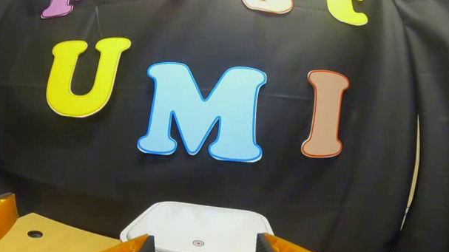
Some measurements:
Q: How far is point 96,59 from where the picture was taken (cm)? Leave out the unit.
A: 64
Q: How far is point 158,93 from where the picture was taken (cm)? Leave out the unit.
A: 63
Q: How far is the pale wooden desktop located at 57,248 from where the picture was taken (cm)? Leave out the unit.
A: 47
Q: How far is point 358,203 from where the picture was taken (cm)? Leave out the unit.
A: 66
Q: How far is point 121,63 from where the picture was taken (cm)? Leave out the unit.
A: 65
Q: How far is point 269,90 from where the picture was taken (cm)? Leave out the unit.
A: 65
